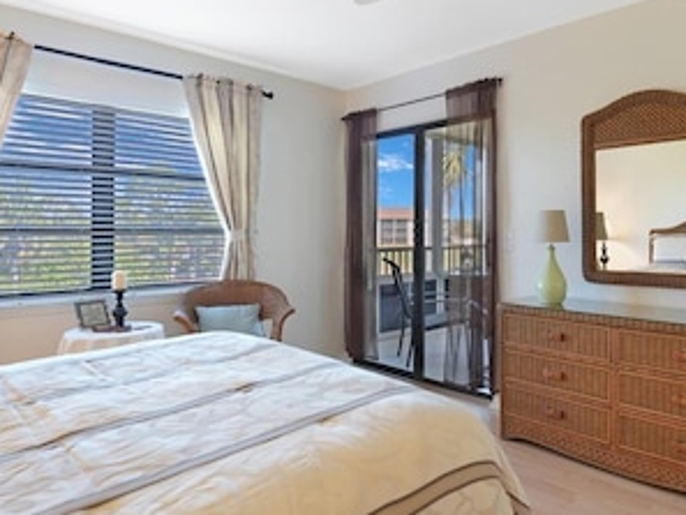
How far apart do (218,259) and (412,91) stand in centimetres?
203

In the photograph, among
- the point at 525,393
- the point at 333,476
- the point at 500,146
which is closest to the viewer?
the point at 333,476

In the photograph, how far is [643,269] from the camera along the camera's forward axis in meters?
2.78

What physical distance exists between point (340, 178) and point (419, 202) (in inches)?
35.7

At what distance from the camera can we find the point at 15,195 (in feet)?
10.9

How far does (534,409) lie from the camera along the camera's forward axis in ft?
9.38

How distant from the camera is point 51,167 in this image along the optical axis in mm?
3417

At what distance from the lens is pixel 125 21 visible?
11.2 feet

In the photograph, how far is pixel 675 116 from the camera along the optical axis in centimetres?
259

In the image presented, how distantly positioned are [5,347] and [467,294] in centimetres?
291

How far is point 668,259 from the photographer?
8.79 feet

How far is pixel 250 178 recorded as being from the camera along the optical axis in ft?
13.2

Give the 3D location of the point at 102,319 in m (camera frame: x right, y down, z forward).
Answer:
(-1.39, 0.36, 3.26)

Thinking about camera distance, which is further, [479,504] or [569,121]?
[569,121]

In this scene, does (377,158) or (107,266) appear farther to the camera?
(377,158)

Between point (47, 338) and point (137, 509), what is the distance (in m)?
2.76

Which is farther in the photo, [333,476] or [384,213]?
[384,213]

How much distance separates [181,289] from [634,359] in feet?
9.82

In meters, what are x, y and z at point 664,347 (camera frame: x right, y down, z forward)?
(1.55, 0.43, 2.31)

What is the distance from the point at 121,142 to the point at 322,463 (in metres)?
3.15

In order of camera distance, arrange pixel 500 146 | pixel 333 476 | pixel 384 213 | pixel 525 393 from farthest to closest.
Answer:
pixel 384 213, pixel 500 146, pixel 525 393, pixel 333 476

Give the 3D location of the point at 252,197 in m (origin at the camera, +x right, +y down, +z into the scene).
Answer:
(-0.65, -0.47, 4.05)

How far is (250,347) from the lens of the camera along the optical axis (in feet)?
7.22
